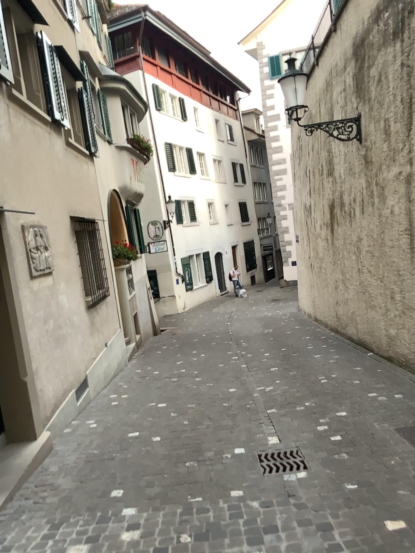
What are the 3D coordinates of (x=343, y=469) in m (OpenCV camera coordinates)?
(1.02, 1.47, 3.47)

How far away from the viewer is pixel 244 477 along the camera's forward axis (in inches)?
141

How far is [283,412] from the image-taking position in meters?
4.94

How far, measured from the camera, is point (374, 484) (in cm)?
317

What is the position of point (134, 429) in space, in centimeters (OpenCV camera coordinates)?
(-80, 168, 497)

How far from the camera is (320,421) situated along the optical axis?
453 centimetres

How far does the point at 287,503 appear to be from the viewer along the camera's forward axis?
308 centimetres

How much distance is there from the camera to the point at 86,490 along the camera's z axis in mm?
3666

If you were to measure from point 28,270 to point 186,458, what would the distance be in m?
2.56

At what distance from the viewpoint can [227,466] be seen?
3.81 metres

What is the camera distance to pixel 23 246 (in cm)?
486

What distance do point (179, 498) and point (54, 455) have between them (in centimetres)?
176

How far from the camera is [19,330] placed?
455cm

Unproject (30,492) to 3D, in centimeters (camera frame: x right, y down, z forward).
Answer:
(-145, 177, 374)
